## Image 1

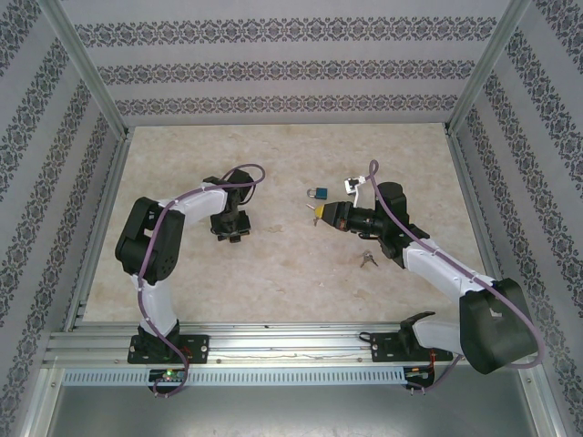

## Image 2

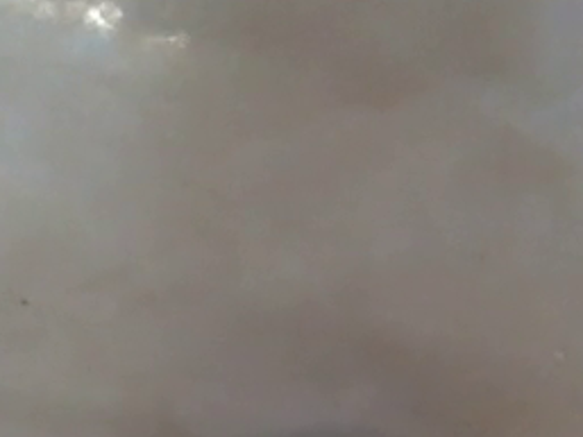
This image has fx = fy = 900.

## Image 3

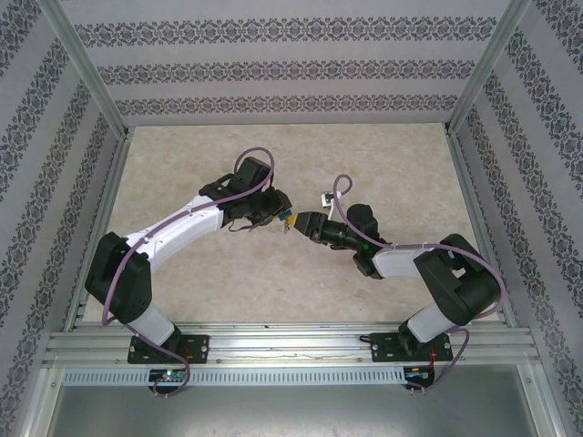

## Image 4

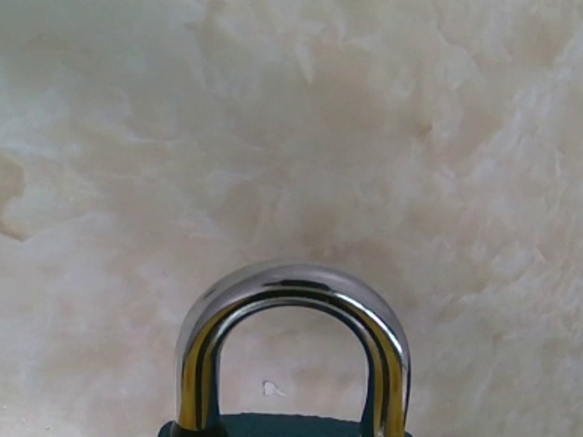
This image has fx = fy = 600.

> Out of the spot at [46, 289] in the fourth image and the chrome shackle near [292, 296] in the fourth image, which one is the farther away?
The spot at [46, 289] in the fourth image
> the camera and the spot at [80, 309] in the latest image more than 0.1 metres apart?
Yep
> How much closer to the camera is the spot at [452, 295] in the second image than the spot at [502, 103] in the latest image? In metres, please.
0.279 metres
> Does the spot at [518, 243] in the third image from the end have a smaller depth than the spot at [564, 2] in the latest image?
Yep
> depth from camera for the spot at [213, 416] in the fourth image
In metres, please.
0.080 metres
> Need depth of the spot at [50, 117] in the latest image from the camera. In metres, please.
0.197 metres
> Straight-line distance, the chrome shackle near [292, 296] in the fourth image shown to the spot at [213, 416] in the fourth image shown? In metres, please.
0.021 metres
